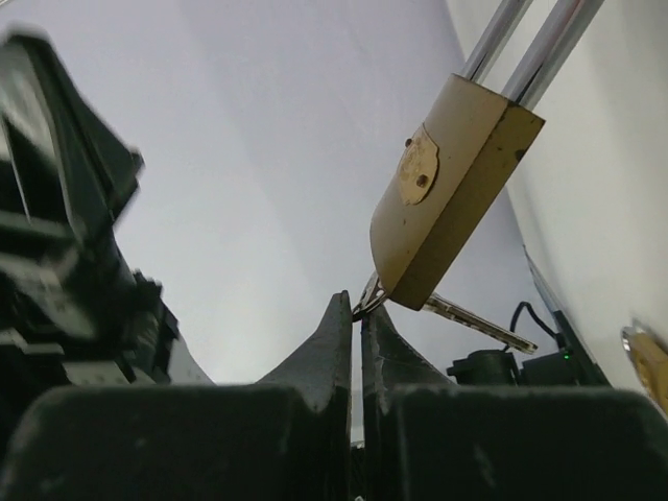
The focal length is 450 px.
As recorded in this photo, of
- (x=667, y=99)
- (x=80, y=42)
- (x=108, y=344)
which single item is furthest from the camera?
(x=80, y=42)

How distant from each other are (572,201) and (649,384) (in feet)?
0.443

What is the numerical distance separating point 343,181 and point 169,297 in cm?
43.9

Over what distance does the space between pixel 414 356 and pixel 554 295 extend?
0.564 m

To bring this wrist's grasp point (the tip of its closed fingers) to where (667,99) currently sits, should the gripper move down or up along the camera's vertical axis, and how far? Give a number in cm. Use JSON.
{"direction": "up", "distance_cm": 6.5}

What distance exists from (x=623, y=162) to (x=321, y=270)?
69.5cm

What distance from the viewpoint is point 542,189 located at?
40.4 centimetres

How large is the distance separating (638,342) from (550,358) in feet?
0.971

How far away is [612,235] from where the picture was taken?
24.0 cm

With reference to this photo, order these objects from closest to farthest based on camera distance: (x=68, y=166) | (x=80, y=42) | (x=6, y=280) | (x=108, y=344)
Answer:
1. (x=68, y=166)
2. (x=6, y=280)
3. (x=108, y=344)
4. (x=80, y=42)

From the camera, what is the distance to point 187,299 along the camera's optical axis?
3.059 feet

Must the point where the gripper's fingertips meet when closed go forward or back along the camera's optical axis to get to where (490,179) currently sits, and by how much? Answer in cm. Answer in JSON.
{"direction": "back", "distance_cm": 5.0}

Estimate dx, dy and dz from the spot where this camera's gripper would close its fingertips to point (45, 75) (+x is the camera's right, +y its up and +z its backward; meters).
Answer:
(-0.114, 0.082, -0.023)

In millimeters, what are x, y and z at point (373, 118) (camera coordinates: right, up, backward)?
(67, 221, -752)

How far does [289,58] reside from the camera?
0.744 m

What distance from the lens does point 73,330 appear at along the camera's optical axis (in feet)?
0.997

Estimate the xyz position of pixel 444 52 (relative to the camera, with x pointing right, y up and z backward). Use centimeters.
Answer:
(17.4, 31.2, -69.9)

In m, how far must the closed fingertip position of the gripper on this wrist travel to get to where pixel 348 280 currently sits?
0.711

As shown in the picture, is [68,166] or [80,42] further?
[80,42]

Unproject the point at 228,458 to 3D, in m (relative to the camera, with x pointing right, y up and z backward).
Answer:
(-0.007, -0.014, -0.031)

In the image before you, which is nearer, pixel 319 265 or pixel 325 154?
pixel 325 154

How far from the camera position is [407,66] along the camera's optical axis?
716 millimetres

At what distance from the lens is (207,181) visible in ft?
2.755

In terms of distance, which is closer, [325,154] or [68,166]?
[68,166]

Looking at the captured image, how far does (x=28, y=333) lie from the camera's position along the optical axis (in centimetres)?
30.6

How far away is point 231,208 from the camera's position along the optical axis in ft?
2.789

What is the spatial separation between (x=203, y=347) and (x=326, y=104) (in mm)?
559
